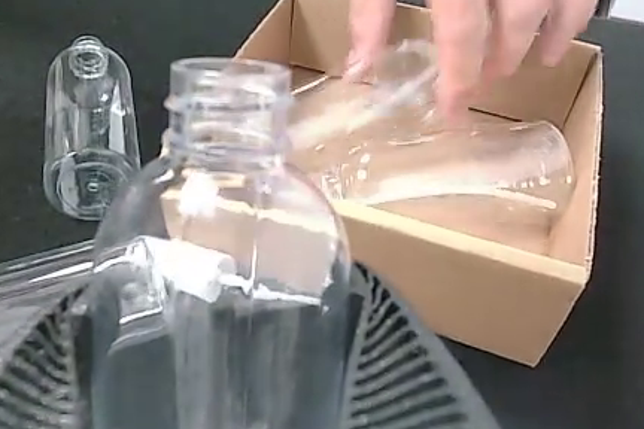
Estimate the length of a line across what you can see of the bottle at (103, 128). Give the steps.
Actual span ≈ 4.2 cm
Endpoints: (47, 126), (136, 130)
Apparent span = sqrt((136 - 47)^2 + (130 - 126)^2) = 89 px
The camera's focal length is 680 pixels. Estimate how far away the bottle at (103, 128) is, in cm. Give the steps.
Depth = focal length * actual span / apparent span = 680 * 4.2 / 89 = 32.1 cm
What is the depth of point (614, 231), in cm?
28.5
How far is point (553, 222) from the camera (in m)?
0.292
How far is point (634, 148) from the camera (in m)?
0.318
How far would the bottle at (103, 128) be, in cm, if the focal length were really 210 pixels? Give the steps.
Depth = focal length * actual span / apparent span = 210 * 4.2 / 89 = 9.9 cm
